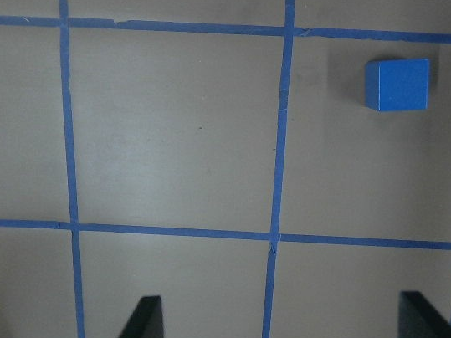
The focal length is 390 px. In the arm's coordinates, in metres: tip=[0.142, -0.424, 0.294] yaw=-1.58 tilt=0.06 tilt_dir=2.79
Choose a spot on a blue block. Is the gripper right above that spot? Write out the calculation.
Blue block: at (395, 83)
Where the gripper would land: (266, 171)
Error right in the picture ≈ 0.126 m
Error up in the picture ≈ 0.096 m
Picture right, in the arm's axes = (cos(yaw), sin(yaw)) = (cos(-1.58), sin(-1.58)) = (-0.009, -1.000)
Picture up, in the arm's axes = (-sin(yaw), cos(yaw)) = (1.000, -0.009)
Move = error right × picture right + error up × picture up = 0.126 × (-0.009, -1.000) + 0.096 × (1.000, -0.009) = (0.095, -0.127) m
Target = tip + move = (0.142, -0.424) + (0.095, -0.127) = (0.237, -0.551) m
Distance to move = √(0.095² + (-0.127)²) = 0.159 m
Lined up (within 0.02 m)? 0.159 ≥ 0.02, so no
